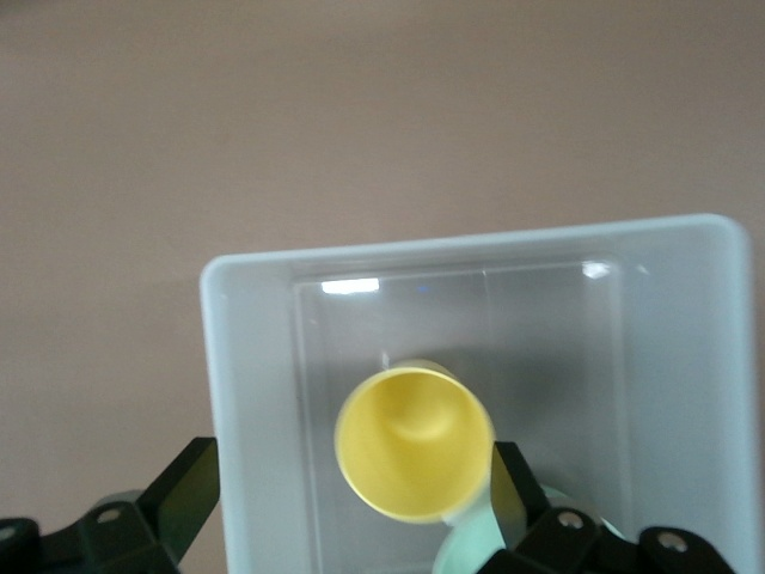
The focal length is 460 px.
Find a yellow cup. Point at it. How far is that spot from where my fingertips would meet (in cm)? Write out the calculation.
Where the fingertips would meet: pixel (357, 467), depth ≈ 16.4 cm
Yellow cup: pixel (412, 431), depth ≈ 30.2 cm
Ahead = object depth − fingertip depth = 30.2 − 16.4 = 13.8 cm
Right of the fingertips ≈ 2.8 cm
Down from the fingertips ≈ 2.8 cm
Distance = √(ahead² + right² + down²) = √(13.8² + 2.8² + 2.8²) = 14.4 cm
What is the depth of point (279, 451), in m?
0.291
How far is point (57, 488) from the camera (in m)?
0.343
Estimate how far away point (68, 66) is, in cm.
33.5
